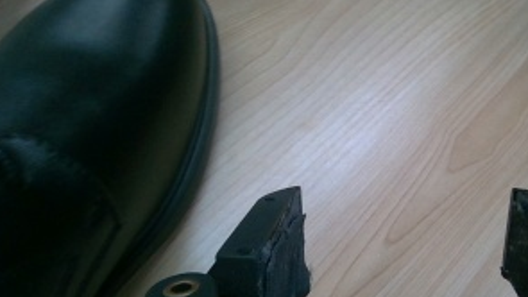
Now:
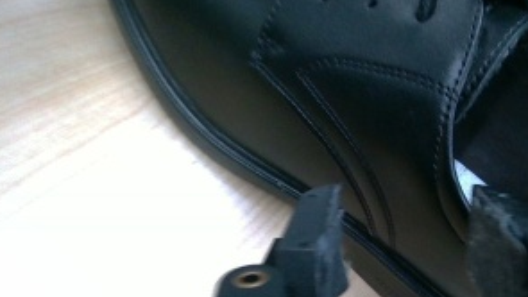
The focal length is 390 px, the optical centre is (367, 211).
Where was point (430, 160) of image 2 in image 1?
moved
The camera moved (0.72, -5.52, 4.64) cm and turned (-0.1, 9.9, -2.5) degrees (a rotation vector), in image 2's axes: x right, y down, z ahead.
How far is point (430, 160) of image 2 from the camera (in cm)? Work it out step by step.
Match in image 1: it moved, so can't triangulate
Estimated depth ≈ 11.4 cm
